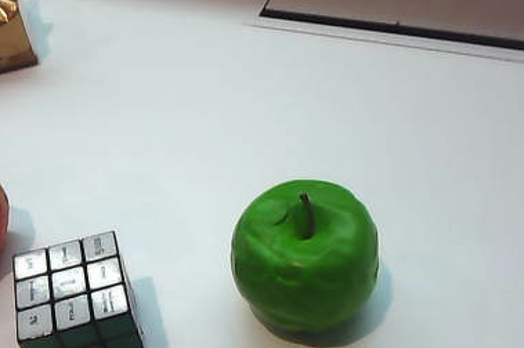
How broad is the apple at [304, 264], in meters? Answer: Approx. 0.077 meters
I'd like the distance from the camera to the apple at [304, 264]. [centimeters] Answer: Approx. 30.6 centimeters
